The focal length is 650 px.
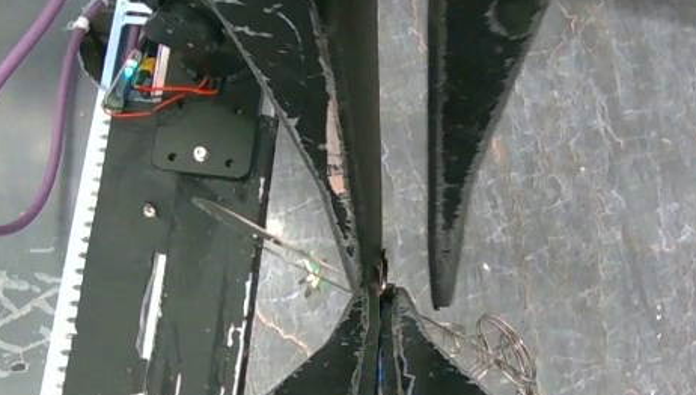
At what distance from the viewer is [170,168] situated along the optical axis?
46.4 cm

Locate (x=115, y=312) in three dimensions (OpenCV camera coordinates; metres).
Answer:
(-0.156, 0.078, 0.446)

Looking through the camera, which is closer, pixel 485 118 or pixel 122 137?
pixel 485 118

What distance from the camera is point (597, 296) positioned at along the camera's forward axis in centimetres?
45.8

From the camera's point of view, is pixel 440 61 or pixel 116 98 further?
pixel 116 98

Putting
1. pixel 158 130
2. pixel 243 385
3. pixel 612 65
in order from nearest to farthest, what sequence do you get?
pixel 243 385, pixel 158 130, pixel 612 65

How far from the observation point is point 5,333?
44.3 cm

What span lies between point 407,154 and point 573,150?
0.126m

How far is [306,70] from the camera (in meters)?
0.111

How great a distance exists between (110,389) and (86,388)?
0.051 feet

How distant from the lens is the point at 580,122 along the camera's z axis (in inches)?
19.28

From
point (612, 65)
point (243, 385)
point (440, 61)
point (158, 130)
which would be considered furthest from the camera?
point (612, 65)

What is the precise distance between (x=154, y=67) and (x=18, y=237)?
151 millimetres

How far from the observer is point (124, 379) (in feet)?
1.433

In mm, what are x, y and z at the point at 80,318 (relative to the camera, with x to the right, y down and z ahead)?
(-179, 82, 445)

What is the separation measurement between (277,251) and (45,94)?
0.664ft

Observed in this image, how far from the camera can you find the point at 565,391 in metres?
0.442

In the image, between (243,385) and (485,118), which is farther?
(243,385)

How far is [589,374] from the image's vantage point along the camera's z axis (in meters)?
0.445

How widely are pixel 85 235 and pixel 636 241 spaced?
0.395 metres

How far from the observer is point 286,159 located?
47.9cm

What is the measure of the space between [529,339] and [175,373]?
0.804 ft

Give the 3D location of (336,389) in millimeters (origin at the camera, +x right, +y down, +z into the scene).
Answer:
(-1, 26, 86)
